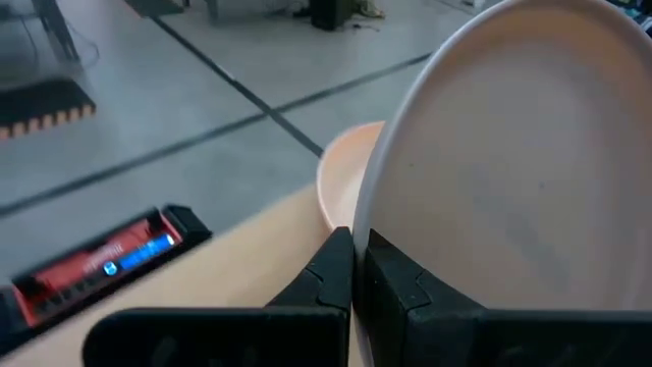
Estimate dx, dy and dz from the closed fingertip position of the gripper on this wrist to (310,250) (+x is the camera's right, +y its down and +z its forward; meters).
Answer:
(-0.024, 0.031, 0.149)

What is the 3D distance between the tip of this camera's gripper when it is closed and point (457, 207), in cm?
5.1

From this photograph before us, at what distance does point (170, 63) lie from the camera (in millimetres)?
2387

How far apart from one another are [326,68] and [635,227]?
8.745 ft

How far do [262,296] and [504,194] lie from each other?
164 millimetres

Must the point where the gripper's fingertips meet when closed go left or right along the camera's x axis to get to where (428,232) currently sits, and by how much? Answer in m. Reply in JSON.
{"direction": "right", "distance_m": 0.029}

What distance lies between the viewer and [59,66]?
215.5 cm

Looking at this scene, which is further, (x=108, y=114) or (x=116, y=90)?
(x=116, y=90)

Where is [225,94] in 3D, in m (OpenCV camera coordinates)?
(-0.685, -0.614, 2.202)

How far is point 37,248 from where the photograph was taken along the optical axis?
1273 millimetres

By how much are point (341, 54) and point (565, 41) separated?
2931 millimetres

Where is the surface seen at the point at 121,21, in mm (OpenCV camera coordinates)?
(-1733, -1380, 2742)

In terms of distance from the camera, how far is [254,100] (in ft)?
7.21

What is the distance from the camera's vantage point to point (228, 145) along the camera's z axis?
6.076ft

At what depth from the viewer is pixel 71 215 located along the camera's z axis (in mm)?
1395

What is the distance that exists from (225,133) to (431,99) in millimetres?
1924

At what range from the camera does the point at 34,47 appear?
89.13 inches

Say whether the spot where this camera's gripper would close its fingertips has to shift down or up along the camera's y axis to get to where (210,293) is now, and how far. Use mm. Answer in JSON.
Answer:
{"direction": "down", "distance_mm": 53}

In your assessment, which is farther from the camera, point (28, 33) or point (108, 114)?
point (28, 33)

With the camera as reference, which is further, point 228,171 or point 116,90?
point 116,90

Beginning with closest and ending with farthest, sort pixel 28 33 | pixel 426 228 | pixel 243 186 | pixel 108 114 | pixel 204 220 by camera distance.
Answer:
pixel 426 228 < pixel 204 220 < pixel 243 186 < pixel 108 114 < pixel 28 33

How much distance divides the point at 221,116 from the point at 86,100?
2.618 ft

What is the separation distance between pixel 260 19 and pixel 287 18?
275 millimetres

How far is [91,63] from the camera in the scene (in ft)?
7.36

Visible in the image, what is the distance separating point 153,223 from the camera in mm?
950

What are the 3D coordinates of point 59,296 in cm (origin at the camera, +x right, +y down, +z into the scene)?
(-64.2, 26.3, 78.0)

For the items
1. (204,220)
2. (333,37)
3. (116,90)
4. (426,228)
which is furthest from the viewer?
(333,37)
